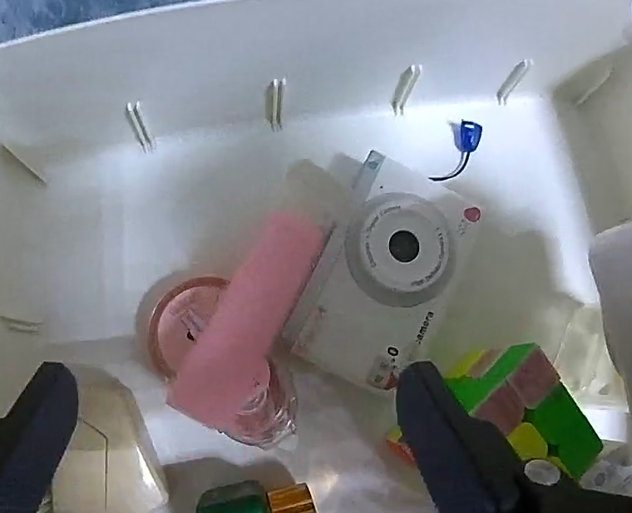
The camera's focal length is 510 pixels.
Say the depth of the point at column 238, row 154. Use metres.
Maybe 0.22 m.
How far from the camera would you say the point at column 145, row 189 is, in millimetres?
Its depth is about 210 mm.
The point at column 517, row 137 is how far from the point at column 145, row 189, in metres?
0.18 m
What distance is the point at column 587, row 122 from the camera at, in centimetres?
Depth: 24 cm.
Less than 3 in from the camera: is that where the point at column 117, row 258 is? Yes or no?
No
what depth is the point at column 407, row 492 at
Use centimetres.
20 cm from the camera.
